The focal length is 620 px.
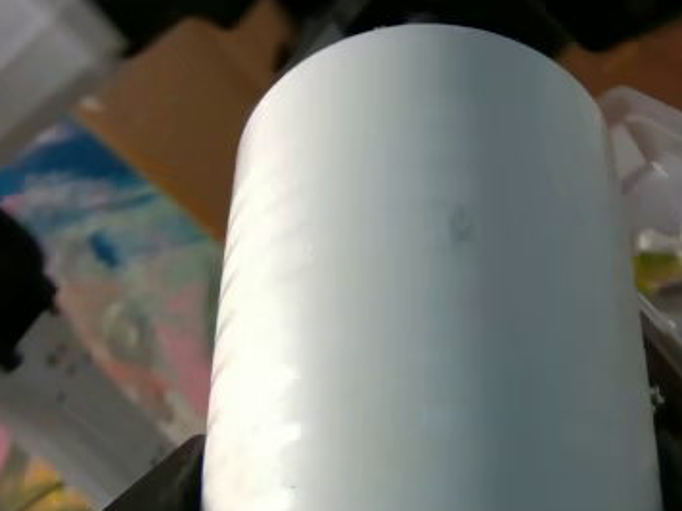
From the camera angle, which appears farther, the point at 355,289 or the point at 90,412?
the point at 90,412

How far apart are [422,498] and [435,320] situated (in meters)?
0.020

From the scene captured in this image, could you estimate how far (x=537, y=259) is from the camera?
0.260 ft

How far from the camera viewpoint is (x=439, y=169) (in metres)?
0.083

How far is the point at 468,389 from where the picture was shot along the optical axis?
71 mm

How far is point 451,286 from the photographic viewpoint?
7.6cm

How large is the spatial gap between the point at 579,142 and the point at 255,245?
0.051 metres

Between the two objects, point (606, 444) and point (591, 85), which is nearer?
point (606, 444)

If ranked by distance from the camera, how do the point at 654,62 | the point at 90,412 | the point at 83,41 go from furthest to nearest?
the point at 654,62 → the point at 90,412 → the point at 83,41

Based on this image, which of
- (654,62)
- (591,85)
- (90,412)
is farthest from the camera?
(591,85)

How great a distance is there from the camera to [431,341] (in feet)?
0.241

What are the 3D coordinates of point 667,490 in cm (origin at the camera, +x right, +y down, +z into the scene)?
(4.5, 3.3, 8.1)

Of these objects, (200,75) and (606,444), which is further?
(200,75)

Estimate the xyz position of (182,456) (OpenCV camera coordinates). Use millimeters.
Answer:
(-22, 29, 92)

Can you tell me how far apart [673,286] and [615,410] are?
1.290 feet

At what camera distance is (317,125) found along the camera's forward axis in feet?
0.305

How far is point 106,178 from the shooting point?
0.994 metres

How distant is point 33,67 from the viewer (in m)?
0.268

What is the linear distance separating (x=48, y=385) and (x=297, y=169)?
352mm

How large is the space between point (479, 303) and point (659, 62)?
0.869m

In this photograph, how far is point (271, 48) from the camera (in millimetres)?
879

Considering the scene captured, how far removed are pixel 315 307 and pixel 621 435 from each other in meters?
0.042

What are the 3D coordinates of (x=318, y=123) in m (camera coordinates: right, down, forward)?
(-0.003, -0.019, 0.093)
